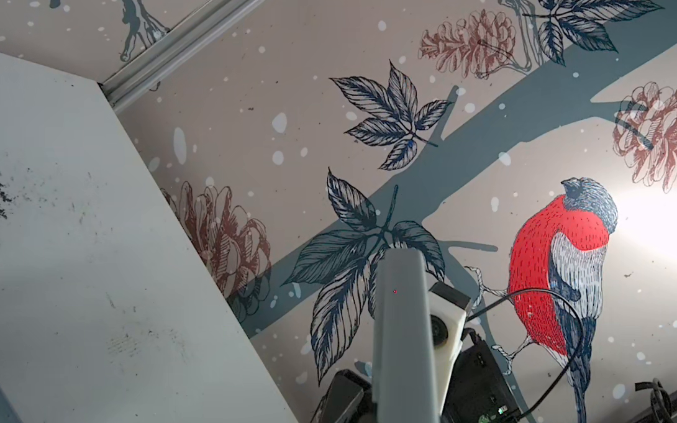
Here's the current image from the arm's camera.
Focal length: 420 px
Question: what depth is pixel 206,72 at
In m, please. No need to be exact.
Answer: 0.84 m.

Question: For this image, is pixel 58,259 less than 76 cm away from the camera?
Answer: Yes.

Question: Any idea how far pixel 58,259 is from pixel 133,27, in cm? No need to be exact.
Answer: 41 cm.

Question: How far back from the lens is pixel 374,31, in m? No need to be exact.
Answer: 0.75 m.

